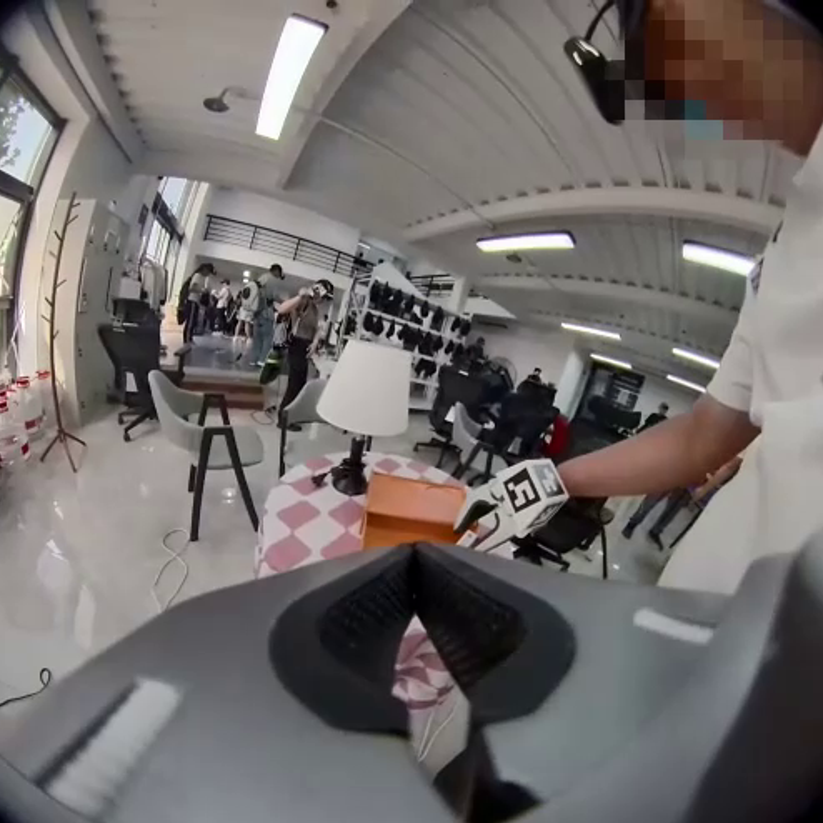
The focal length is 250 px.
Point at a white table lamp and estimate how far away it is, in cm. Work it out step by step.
Position in the image: (369, 389)
Edge pixels: (319, 415), (408, 421)
Span in pixels = sqrt((408 - 319)**2 + (421 - 415)**2) = 89 px
Actual span ~ 19.3 cm
Depth = focal length * actual span / span in pixels = 250 * 19.3 / 89 = 54.2 cm
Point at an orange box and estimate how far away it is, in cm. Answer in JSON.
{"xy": [405, 510], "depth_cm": 50.5}
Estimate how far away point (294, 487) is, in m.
0.58
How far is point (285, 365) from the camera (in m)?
2.35
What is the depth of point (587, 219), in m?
1.69
